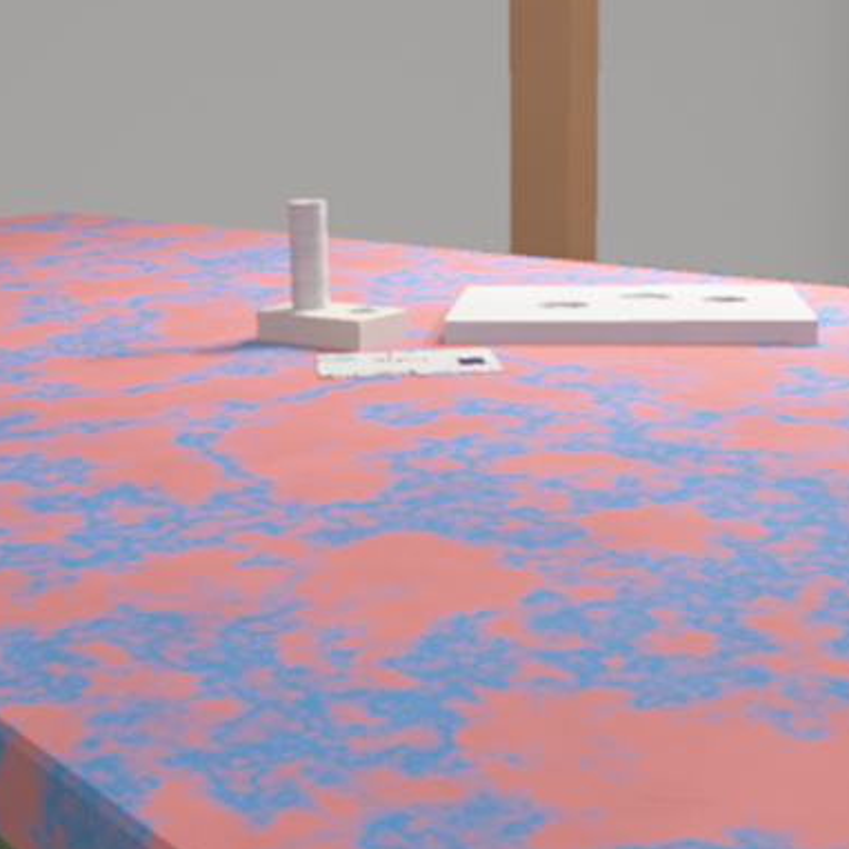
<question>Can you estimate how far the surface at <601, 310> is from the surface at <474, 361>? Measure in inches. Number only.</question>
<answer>4.0</answer>
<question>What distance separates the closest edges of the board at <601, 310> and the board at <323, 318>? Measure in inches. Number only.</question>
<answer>0.8</answer>
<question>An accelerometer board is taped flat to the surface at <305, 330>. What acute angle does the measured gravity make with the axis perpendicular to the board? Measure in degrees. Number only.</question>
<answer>90</answer>
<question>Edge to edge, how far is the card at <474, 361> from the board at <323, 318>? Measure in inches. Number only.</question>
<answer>0.4</answer>
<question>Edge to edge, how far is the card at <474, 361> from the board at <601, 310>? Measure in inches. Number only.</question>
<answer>0.8</answer>
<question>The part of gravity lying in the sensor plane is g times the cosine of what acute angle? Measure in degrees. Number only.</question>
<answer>14</answer>
